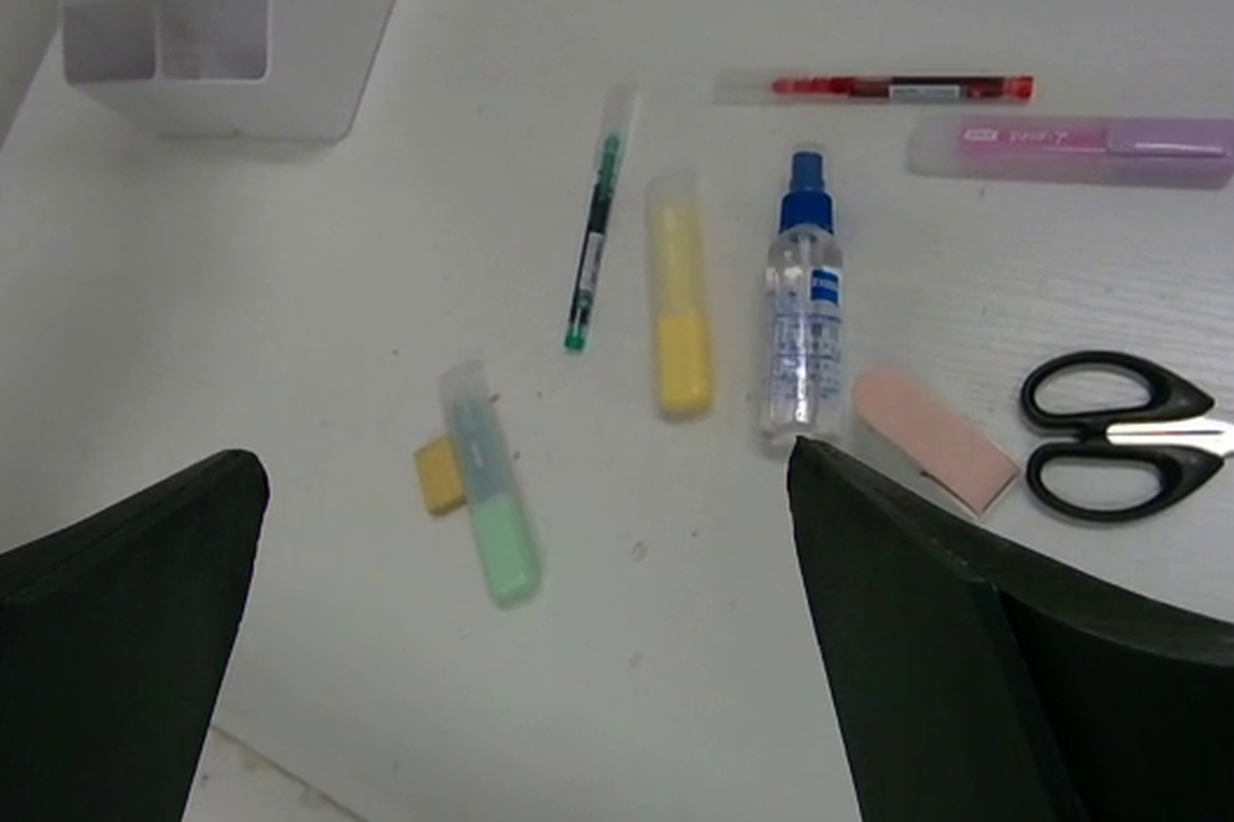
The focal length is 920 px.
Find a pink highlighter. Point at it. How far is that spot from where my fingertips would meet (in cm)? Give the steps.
Where the fingertips would meet: pixel (523, 468), depth ≈ 14.9 cm
Pink highlighter: pixel (1055, 150), depth ≈ 36.5 cm
Forward = object depth − fingertip depth = 36.5 − 14.9 = 21.6 cm
Right of the fingertips ≈ 20.5 cm
Down from the fingertips ≈ -9.9 cm
Straight-line distance = √(forward² + right² + down²) = √(21.6² + 20.5² + (-9.9)²) = 31.4 cm
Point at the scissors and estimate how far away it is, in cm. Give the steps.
Pixel: (1165, 434)
Edges: (1158, 366), (1158, 511)
Apparent size = 511 − 366 = 145 px
Real size ≈ 5.3 cm
Distance = focal length × real size ÷ apparent size = 920 × 5.3 ÷ 145 = 33.6 cm
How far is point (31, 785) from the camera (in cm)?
8.4
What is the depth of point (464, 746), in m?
0.413
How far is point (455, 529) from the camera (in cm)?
44.8
